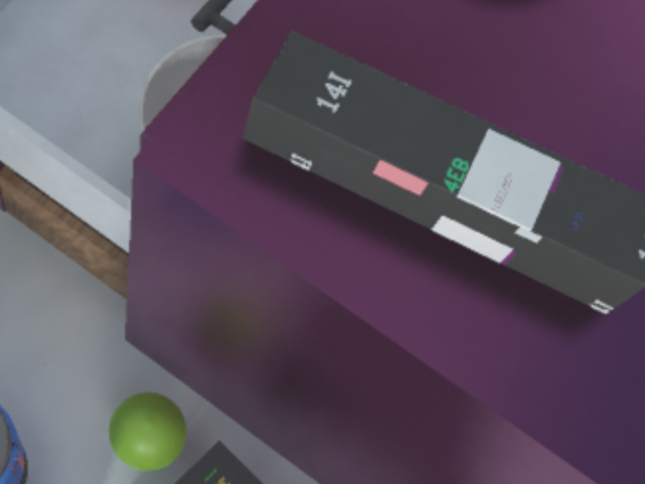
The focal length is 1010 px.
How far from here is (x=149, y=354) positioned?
30.76 inches

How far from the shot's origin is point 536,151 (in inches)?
19.95

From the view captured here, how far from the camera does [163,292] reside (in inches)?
25.37

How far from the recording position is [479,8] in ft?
1.92

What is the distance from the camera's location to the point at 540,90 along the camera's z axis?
0.57m

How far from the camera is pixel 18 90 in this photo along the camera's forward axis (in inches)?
28.74
